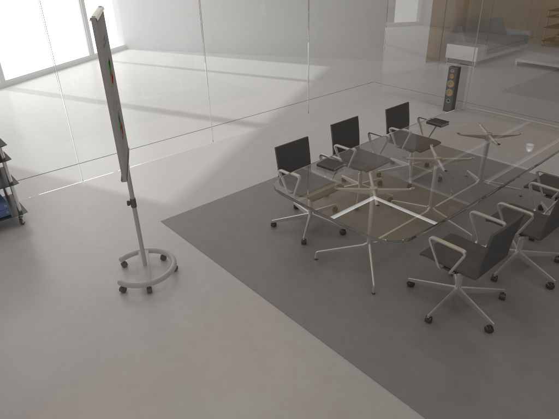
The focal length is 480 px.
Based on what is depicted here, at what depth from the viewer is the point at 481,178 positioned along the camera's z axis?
3.96 metres

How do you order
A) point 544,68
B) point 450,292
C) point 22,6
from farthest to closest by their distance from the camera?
1. point 544,68
2. point 22,6
3. point 450,292

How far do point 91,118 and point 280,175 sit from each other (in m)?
2.60

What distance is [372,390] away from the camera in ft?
9.86

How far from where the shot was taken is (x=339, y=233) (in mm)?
4635

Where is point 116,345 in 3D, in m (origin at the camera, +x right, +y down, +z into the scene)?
(-1.15, 0.95, 3.40)

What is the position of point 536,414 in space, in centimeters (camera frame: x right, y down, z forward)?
(150, 119, 282)

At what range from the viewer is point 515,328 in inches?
136

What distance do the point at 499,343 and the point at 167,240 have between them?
9.66 ft

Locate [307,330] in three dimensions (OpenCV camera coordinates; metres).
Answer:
(0.20, 0.87, 3.48)

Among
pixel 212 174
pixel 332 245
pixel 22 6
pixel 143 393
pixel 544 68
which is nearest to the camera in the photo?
pixel 143 393

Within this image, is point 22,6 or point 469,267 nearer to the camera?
point 469,267

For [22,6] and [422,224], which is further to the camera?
[22,6]

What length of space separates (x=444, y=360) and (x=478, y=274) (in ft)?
2.01

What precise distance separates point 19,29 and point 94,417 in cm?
391

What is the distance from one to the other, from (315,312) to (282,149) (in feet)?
5.28

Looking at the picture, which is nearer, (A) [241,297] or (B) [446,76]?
(A) [241,297]

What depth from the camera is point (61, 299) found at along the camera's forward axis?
12.6ft

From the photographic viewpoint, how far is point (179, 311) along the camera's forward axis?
12.1 ft

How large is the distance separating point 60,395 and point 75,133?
11.1 feet

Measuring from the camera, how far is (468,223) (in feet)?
15.6

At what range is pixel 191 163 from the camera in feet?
20.4

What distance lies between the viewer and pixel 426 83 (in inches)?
323
